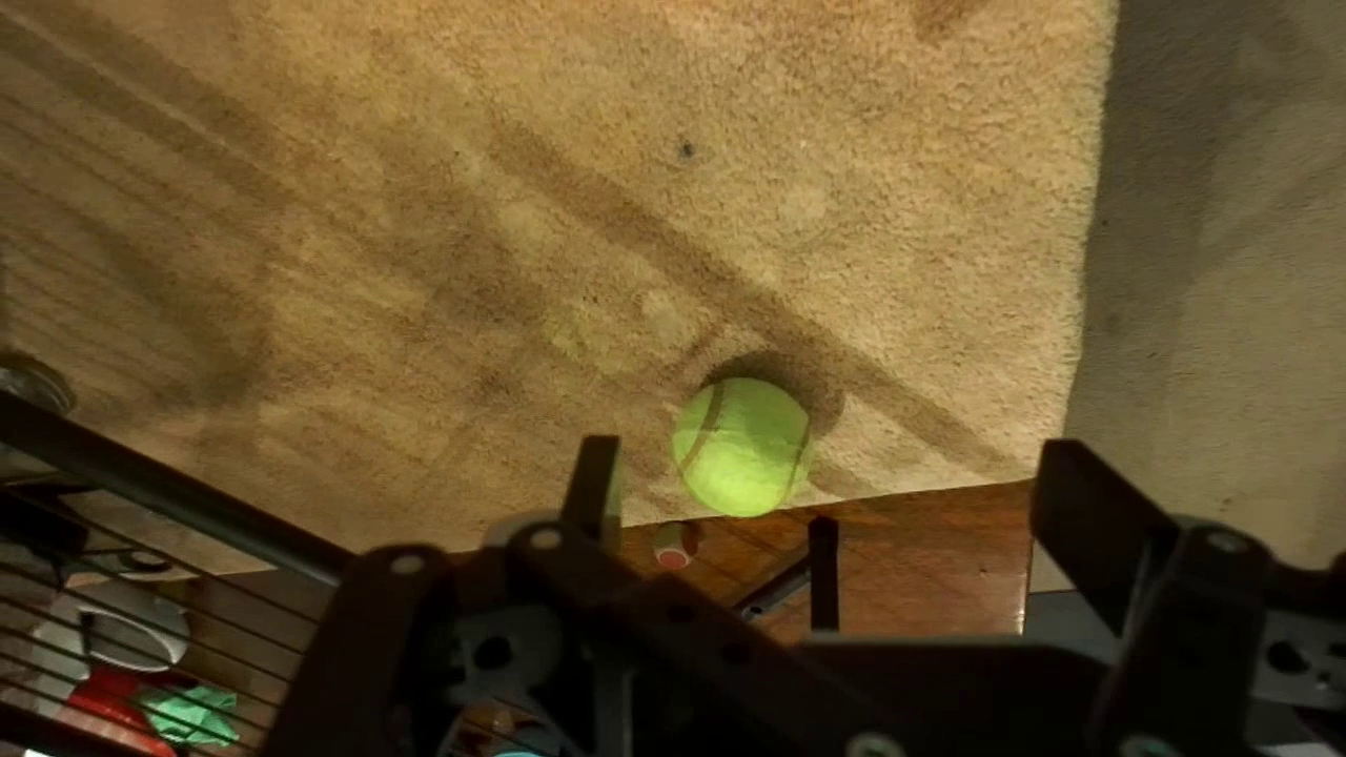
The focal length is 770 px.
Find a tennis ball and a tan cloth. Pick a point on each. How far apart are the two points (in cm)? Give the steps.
Tennis ball: at (740, 434), depth ≈ 32.3 cm
Tan cloth: at (408, 229), depth ≈ 33.3 cm
Gap across the image ≈ 16.8 cm
Depth gap = 33.3 - 32.3 = 1.0 cm
Straight-line distance = sqrt(gap across the image^2 + depth gap^2) = sqrt(16.8^2 + 1.0^2) = 16.8 cm
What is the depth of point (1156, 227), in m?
1.011
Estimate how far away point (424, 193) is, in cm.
32.1
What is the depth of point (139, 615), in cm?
55.7
